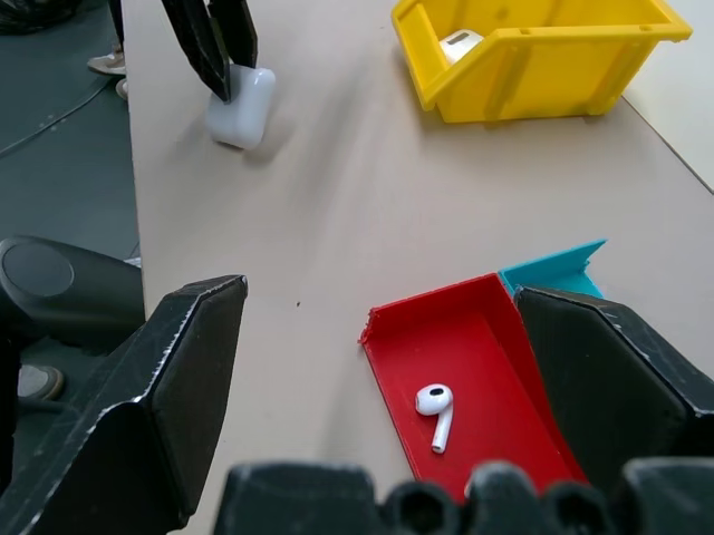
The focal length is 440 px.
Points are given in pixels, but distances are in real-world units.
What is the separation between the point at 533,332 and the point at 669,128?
14.52 inches

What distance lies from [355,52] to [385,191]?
0.162 meters

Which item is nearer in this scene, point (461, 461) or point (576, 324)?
point (576, 324)

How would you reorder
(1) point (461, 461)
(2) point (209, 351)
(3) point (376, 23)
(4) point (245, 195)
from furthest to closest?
(3) point (376, 23) > (4) point (245, 195) > (1) point (461, 461) > (2) point (209, 351)

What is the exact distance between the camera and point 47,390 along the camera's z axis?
2.839 ft

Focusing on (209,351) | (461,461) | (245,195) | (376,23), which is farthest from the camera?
(376,23)

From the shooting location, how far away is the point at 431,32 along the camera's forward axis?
0.332 meters

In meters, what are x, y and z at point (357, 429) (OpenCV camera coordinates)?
(0.003, 0.081, 0.221)

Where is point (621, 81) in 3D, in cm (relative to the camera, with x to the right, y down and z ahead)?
(20.7, -14.3, 33.3)

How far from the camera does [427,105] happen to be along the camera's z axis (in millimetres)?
325

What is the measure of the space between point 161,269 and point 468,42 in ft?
0.981

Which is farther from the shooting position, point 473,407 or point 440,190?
point 440,190

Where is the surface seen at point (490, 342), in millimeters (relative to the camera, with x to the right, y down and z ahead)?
(79, 42, 250)

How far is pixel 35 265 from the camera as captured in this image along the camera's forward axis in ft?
1.407

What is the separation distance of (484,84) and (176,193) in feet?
0.750

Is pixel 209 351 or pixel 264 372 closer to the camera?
pixel 209 351

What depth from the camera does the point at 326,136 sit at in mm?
331

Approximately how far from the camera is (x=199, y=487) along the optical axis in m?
0.070

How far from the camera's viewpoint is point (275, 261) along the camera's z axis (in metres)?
0.271

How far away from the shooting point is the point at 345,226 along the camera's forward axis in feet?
0.945

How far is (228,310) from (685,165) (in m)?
0.389

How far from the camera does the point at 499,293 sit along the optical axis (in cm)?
23.7

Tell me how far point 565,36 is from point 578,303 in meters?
0.271
